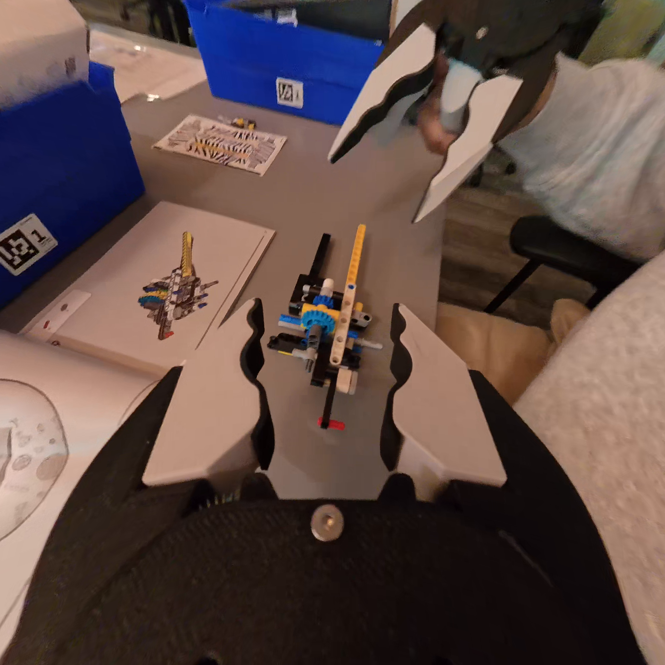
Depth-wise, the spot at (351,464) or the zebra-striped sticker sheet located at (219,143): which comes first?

the spot at (351,464)

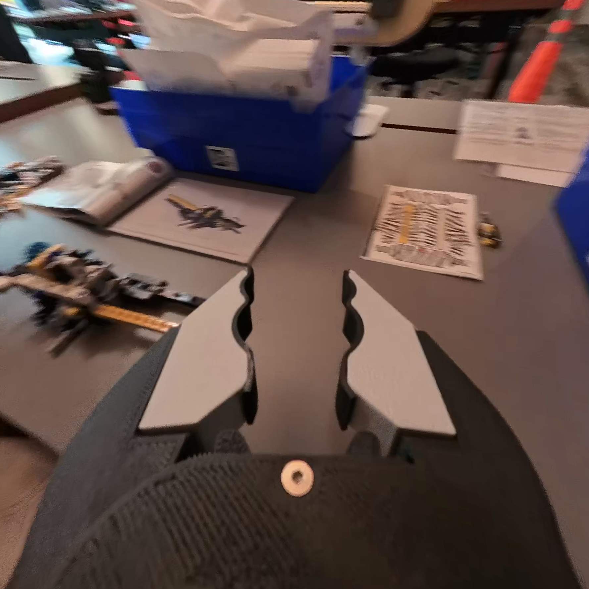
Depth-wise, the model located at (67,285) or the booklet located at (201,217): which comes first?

the model

